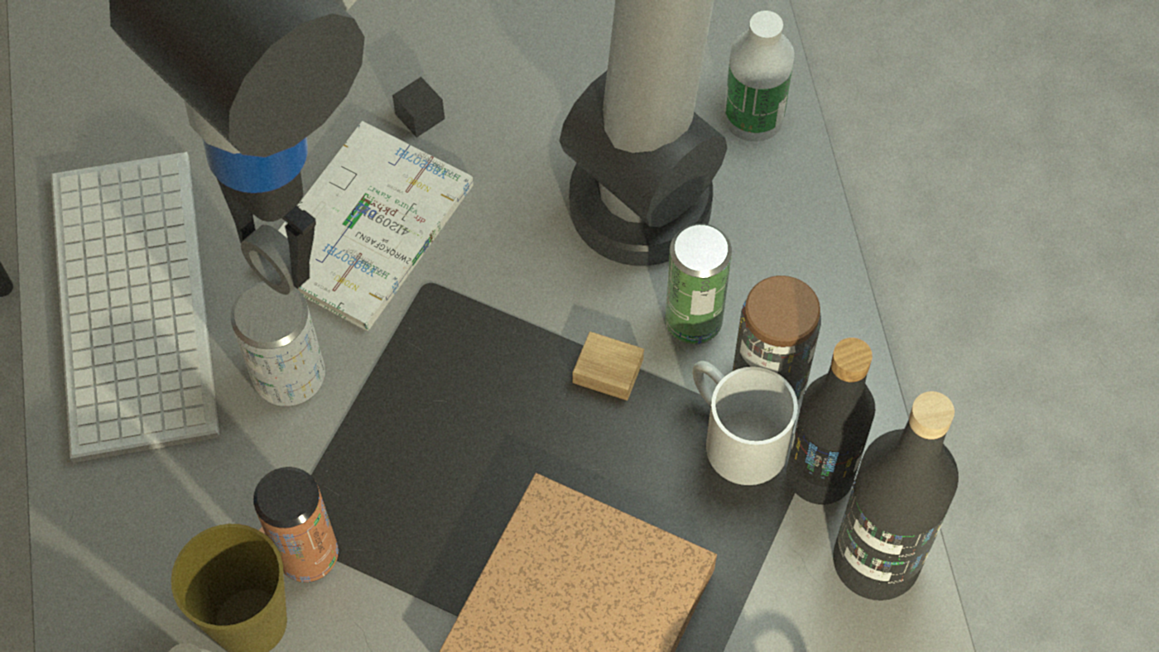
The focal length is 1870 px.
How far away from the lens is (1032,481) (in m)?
2.321

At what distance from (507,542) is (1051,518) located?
0.963 metres

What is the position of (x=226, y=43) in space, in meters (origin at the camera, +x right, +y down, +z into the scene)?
(-0.198, -0.159, 1.052)

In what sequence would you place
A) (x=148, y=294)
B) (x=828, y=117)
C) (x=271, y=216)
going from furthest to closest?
(x=828, y=117) > (x=148, y=294) > (x=271, y=216)

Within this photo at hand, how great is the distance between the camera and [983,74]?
8.549ft

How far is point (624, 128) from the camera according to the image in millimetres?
1613

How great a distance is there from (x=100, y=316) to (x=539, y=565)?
1.558 ft

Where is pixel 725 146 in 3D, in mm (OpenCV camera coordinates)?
(131, -160, 1677)

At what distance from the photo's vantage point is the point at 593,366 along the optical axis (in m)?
1.673

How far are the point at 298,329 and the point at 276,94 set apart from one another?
0.526 m

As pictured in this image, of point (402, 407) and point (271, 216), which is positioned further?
point (402, 407)

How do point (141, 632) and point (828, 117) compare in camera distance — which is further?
point (828, 117)

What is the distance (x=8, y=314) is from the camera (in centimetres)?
243.9

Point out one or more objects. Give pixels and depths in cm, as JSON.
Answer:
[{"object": "book", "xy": [375, 221], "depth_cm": 175.6}]

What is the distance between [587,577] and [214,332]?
427 millimetres

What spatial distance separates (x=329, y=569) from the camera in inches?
63.00

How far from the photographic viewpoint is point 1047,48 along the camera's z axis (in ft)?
8.614

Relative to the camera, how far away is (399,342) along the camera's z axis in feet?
5.615
